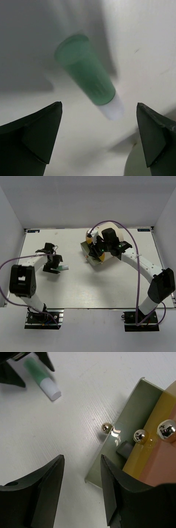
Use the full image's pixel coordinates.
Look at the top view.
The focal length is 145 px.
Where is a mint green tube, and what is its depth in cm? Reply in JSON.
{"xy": [87, 75], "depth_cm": 13.9}
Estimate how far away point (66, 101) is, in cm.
17.8
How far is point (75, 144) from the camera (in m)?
0.28
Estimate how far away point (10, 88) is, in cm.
14.2
